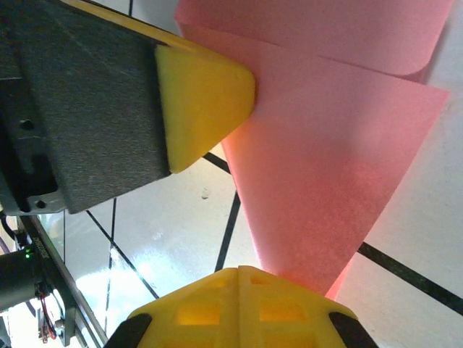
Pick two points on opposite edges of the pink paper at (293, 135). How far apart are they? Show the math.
Real span ≈ 7.3 cm
Endpoints: (261, 259), (315, 56)
Span in the image = √((315 - 261)² + (259 - 56)²) = 210 px
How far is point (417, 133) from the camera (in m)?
0.070
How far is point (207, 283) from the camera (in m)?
0.078
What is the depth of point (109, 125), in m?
0.073
